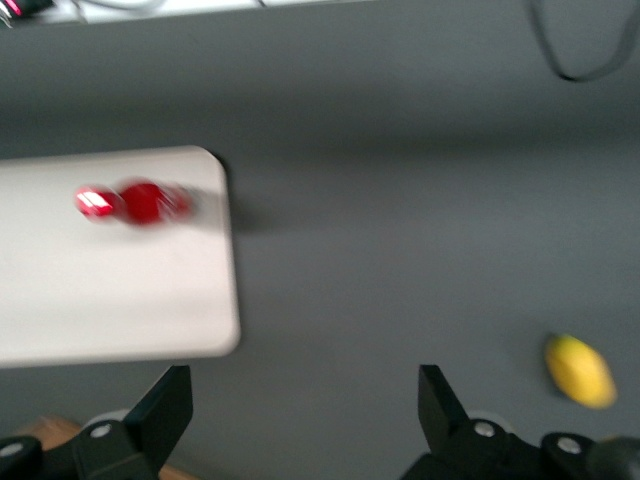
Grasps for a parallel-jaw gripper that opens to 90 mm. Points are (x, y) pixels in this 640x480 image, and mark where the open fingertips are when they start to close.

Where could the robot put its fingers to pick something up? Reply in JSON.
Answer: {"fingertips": [[118, 176], [133, 229]]}

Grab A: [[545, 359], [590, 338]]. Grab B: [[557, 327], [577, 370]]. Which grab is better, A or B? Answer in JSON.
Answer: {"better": "A", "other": "finger_hits_object"}

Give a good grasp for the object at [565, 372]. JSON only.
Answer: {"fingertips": [[546, 378], [601, 356]]}

